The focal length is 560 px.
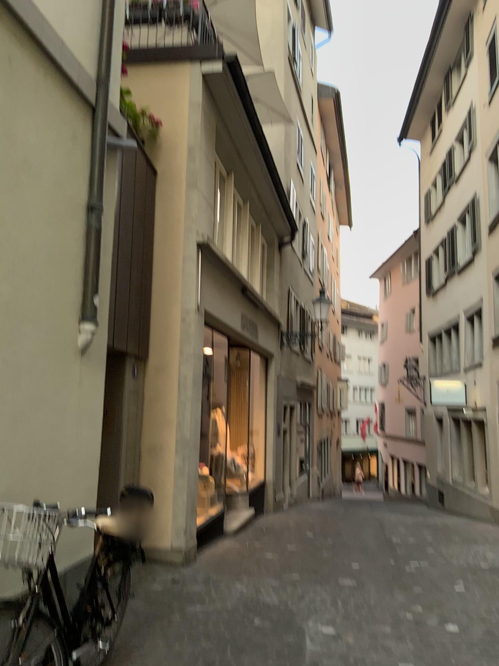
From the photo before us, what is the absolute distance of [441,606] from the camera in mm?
4844

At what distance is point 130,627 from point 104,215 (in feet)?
10.0

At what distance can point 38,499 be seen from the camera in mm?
3264

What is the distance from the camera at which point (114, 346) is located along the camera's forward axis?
14.0 ft

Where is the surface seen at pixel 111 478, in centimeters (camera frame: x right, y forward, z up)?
(-107, 428, -113)

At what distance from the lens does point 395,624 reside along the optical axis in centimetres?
451

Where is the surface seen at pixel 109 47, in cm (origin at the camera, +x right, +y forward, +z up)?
(-104, 409, 209)

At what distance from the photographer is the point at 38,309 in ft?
10.8

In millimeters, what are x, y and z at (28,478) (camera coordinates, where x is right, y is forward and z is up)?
(-1264, 3168, -840)

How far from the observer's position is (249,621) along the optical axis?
442cm

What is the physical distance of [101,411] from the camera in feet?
13.6

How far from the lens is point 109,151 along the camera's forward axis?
408cm

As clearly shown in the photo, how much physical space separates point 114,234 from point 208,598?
3.17m

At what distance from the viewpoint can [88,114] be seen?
13.1ft

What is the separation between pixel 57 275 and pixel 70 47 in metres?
1.56

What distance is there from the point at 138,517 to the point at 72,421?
33.3 inches
